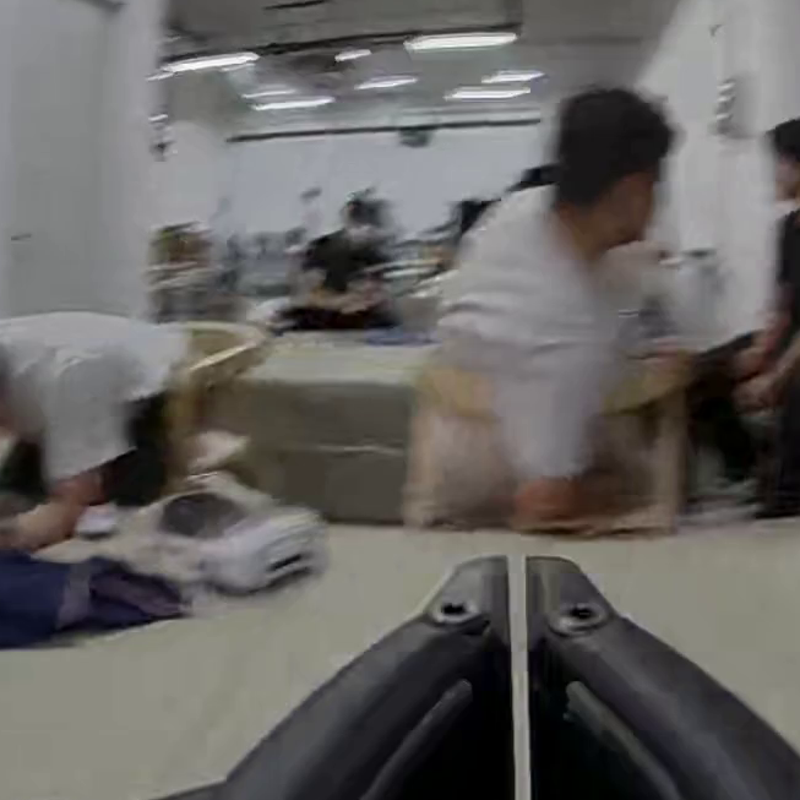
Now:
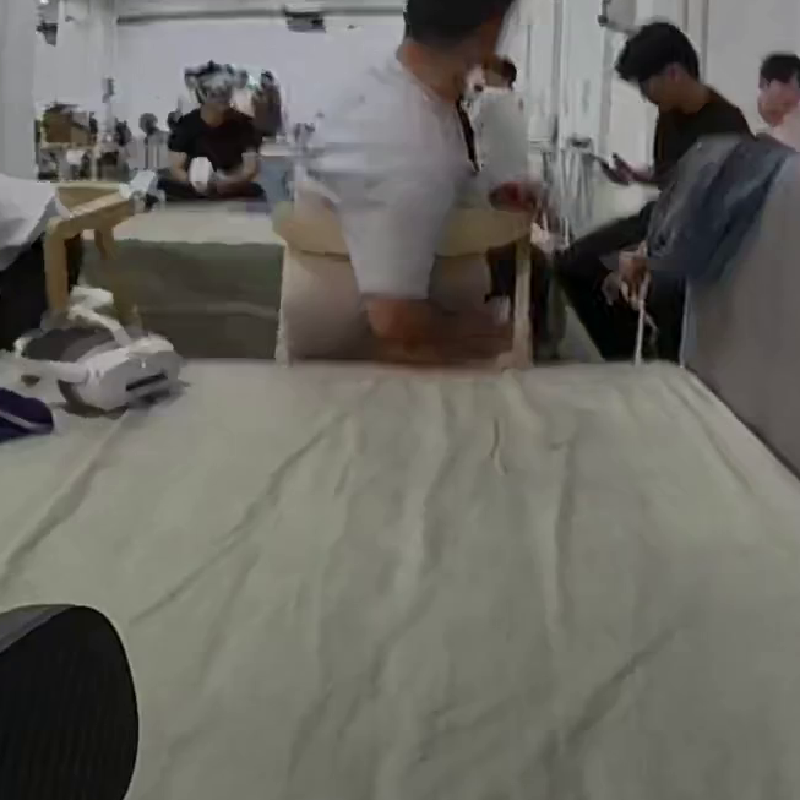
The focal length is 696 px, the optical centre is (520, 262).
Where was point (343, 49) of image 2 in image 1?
[451, 163]
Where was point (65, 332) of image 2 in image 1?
[202, 502]
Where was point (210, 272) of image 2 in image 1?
[336, 414]
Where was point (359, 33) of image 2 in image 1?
[466, 145]
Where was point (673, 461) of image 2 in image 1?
out of view
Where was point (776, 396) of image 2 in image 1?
out of view
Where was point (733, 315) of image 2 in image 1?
out of view
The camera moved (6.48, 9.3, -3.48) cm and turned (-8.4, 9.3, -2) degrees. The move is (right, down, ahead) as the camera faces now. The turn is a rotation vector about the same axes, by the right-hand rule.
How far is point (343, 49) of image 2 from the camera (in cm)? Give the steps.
Same point in image 1: (451, 163)
Lens distortion: too large to triangulate
Depth by eye ≈ 682.5 cm
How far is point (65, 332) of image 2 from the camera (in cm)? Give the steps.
Same point in image 1: (202, 502)
Lens distortion: too large to triangulate
Depth by eye ≈ 93.4 cm
